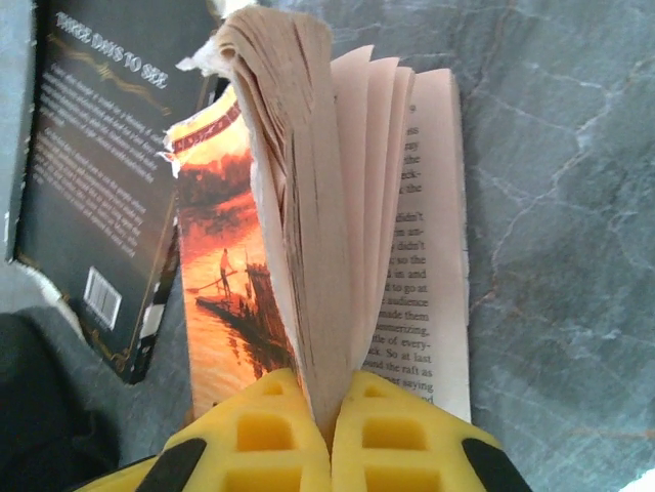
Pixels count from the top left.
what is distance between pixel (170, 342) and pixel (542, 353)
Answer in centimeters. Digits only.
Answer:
17.6
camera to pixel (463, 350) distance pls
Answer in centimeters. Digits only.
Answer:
12.1
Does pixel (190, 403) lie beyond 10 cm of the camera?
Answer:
Yes
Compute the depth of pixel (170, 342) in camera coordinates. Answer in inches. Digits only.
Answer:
8.3
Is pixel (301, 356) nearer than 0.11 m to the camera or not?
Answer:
Yes
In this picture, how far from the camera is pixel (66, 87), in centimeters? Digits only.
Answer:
20.7
